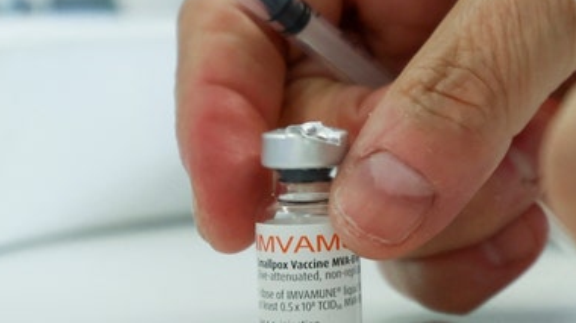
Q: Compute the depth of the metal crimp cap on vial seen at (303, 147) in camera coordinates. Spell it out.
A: Thirty centimetres.
